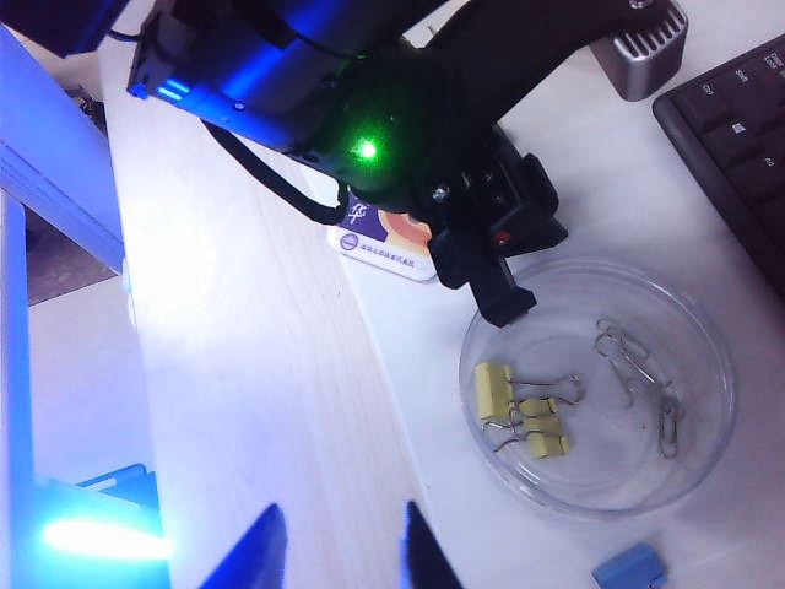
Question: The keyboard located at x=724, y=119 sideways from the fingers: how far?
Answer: Right: 17.2 cm.

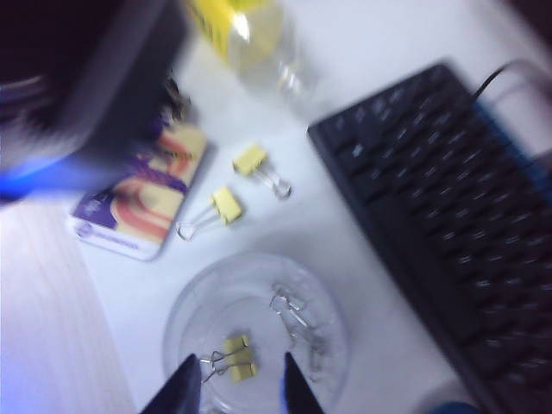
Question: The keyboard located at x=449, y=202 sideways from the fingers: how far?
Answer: Right: 13.1 cm.

